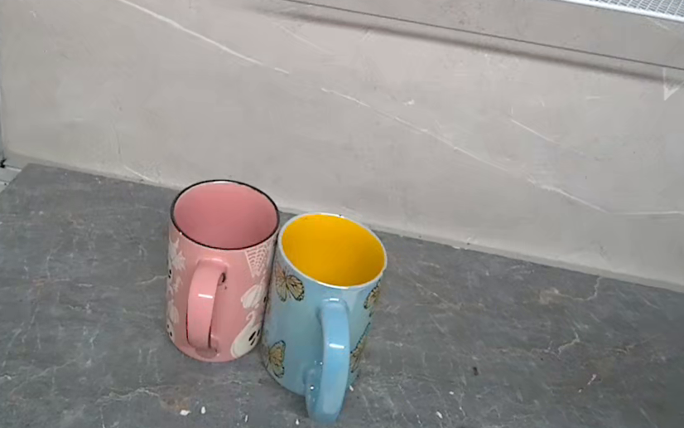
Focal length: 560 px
Which is at less depth: the surface at (583,318) or the surface at (25,253)?

The surface at (25,253) is the nearer one.

Between the surface at (46,366) and the surface at (25,253), what's the distance?

It's about 138 mm.

Now determine: the surface at (262,101) or the surface at (46,366), which is farther from the camera?

The surface at (262,101) lies farther out.

Judging from the image, how far is the surface at (583,318) from the surface at (262,101)?

roughly 401 mm

Could you tell me how far apart the surface at (494,273) and the surface at (281,351) really are?

Looks like 303 mm.

